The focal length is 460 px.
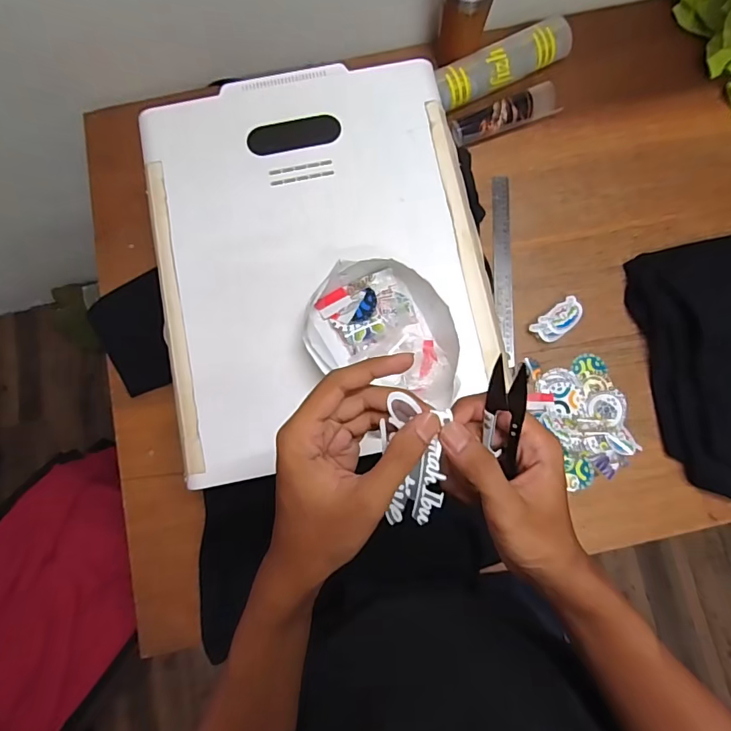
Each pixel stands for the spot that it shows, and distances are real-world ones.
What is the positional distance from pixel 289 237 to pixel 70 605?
764 mm

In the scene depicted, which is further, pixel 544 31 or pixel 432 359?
pixel 544 31

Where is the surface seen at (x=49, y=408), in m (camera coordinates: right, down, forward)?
(-1.045, 0.141, 1.533)

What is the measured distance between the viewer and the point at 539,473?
292 millimetres

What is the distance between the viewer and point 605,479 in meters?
0.687

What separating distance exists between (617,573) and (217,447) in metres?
1.376

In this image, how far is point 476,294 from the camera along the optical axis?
568 mm

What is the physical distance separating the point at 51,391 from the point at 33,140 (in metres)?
0.792

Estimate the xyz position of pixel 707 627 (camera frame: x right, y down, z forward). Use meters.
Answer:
(1.019, 0.779, 1.377)

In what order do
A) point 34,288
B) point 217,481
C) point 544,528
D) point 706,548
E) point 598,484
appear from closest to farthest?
point 544,528
point 217,481
point 598,484
point 706,548
point 34,288

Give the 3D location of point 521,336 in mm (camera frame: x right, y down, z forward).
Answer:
(244, -45, 726)

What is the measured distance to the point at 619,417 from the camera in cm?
69.4

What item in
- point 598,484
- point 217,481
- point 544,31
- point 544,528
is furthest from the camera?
point 544,31

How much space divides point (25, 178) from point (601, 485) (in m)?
1.797

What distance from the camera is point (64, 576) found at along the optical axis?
2.686 feet

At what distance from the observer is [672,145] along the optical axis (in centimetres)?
78.0

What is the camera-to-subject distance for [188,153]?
1.955 ft

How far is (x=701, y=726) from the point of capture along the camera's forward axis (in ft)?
0.971

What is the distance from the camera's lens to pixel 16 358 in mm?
1560

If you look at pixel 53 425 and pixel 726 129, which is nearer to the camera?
pixel 726 129

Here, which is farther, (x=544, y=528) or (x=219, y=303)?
(x=219, y=303)

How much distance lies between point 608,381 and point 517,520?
0.523 meters

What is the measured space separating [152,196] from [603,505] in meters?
0.761
